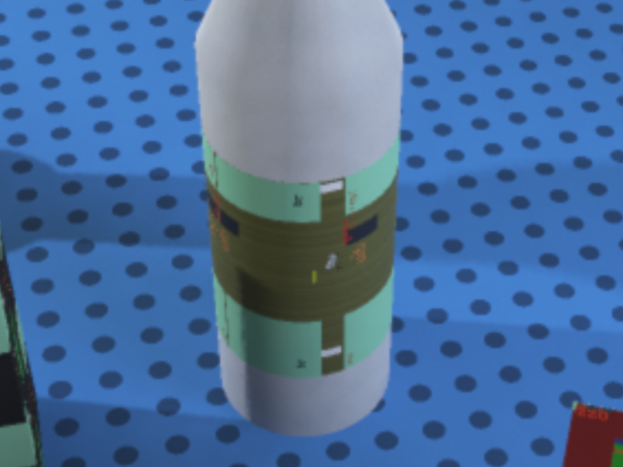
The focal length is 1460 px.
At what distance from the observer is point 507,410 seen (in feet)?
2.152

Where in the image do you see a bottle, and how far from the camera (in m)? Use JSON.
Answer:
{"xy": [300, 117], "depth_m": 0.522}

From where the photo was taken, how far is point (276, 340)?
0.606m

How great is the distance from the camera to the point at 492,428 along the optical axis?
64.9 cm

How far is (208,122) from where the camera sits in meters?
0.551

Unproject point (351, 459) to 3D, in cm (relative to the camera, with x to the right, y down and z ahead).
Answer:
(1.7, 9.8, 63.8)

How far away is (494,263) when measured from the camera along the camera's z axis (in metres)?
0.723

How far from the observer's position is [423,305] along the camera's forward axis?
70.4 cm

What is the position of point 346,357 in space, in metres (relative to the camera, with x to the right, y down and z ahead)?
(0.015, 0.052, 0.618)

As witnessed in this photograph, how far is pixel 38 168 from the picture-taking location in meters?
0.776

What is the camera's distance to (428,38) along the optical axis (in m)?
0.857

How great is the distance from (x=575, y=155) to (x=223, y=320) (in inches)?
9.87
